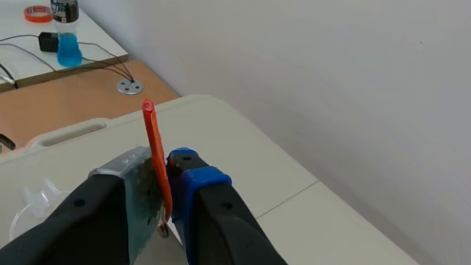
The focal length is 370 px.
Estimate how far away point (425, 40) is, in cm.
52.0
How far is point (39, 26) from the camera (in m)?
1.20
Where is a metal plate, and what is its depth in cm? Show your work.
Position in the image: (130, 88)
Endpoints: (116, 86), (143, 86)
Apparent size = 143 − 116 = 27 px
True size ≈ 7.7 cm
Distance = focal length × true size / apparent size = 370 × 7.7 / 27 = 105.5 cm
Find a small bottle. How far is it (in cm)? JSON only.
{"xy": [65, 4], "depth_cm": 93.6}
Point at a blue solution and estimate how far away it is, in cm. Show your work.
Position in the image: (68, 53)
Endpoints: (69, 33), (69, 66)
Apparent size = 66 − 33 = 33 px
True size ≈ 9.2 cm
Distance = focal length × true size / apparent size = 370 × 9.2 / 33 = 103.2 cm
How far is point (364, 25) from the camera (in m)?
0.58
